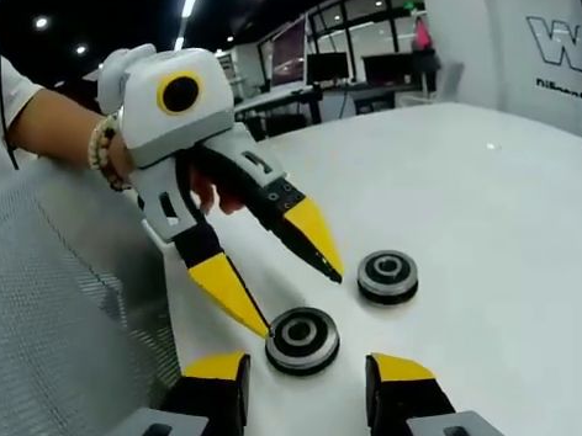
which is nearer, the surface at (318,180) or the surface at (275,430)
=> surface at (275,430)
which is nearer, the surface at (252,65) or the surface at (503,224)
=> surface at (503,224)
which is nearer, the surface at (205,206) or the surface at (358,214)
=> surface at (205,206)
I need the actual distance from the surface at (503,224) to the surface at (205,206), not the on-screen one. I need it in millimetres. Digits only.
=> 291
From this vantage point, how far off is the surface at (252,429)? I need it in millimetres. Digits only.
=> 107
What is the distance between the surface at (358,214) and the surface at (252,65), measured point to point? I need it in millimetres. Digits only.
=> 5291
